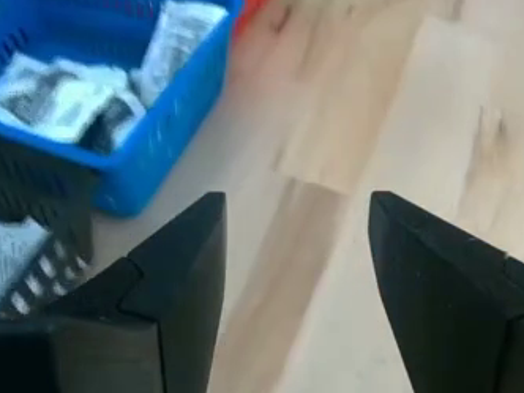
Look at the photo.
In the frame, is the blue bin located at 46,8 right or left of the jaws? left
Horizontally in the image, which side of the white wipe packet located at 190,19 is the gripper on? right
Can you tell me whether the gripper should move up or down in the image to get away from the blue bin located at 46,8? down
